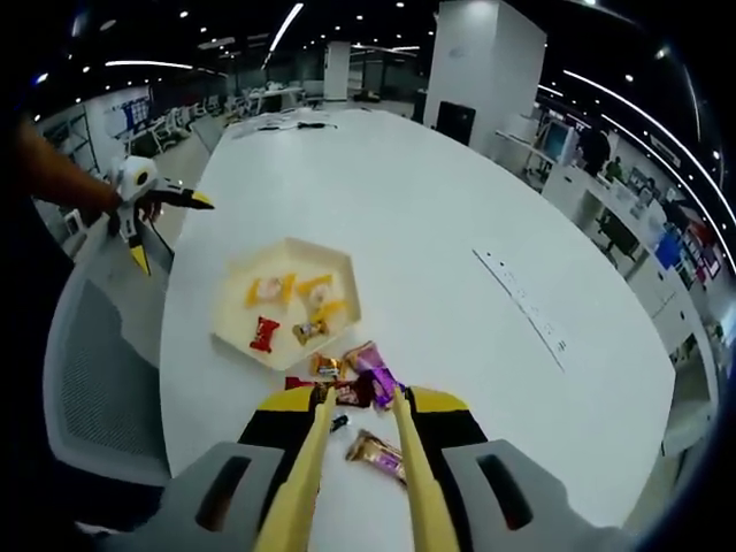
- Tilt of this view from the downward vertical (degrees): 43
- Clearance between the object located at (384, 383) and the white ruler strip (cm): 26.2
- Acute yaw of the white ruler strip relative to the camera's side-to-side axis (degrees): 66
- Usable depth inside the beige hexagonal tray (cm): 2.4
